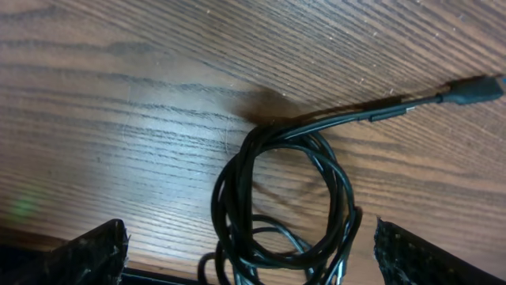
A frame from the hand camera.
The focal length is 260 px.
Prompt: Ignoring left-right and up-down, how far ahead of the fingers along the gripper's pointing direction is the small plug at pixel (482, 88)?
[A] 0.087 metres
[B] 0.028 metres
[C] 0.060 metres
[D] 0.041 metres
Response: A

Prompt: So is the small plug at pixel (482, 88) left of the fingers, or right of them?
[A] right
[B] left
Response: A

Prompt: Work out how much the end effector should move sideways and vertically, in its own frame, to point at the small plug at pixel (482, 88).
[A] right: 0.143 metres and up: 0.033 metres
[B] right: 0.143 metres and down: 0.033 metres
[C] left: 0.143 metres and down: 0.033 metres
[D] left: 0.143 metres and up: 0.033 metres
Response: A

